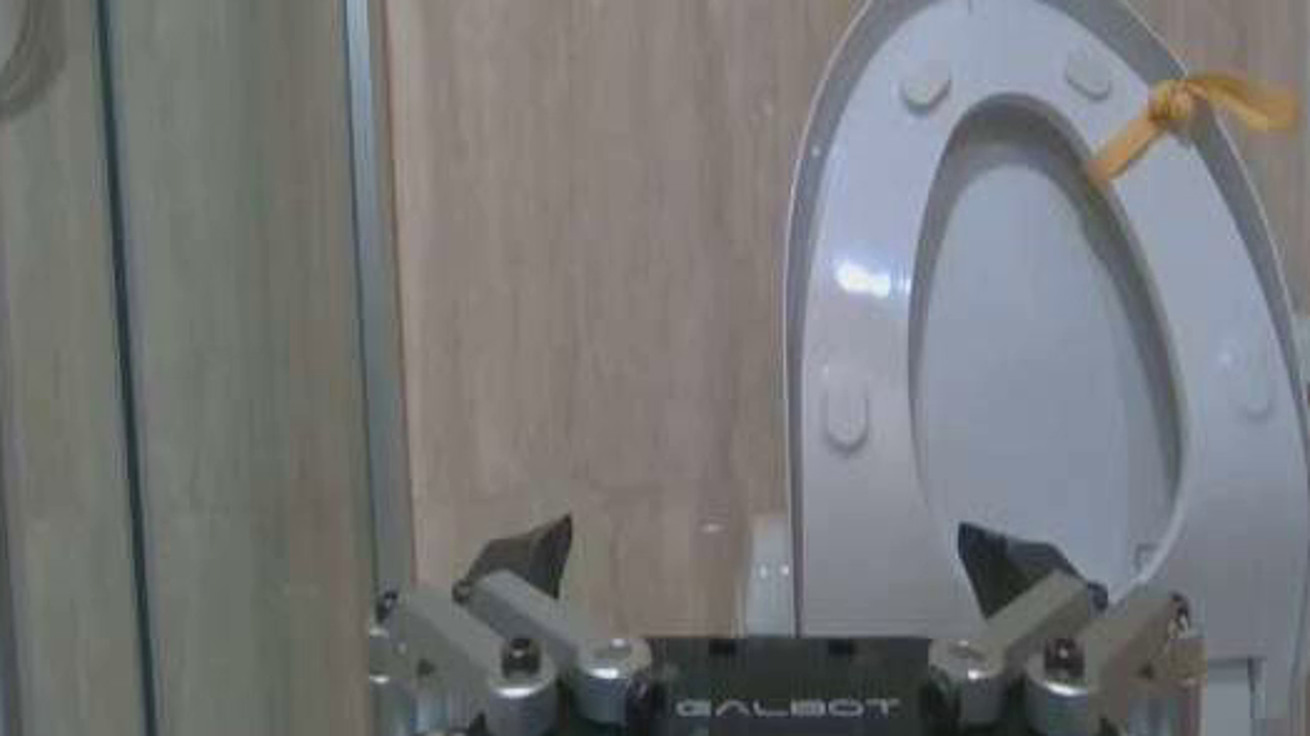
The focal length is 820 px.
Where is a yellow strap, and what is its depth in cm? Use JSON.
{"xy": [1268, 116], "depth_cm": 59.8}
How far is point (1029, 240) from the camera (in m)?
0.649
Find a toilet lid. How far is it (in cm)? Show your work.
Location: (1031, 353)
Edge pixels: (787, 329), (1288, 329)
Size in the image = 1288 - 787 = 501 px
Actual size ≈ 36.5 cm
Depth = focal length × actual size / size in the image = 820 × 36.5 / 501 = 59.7 cm
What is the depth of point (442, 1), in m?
0.892
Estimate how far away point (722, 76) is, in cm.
90.1
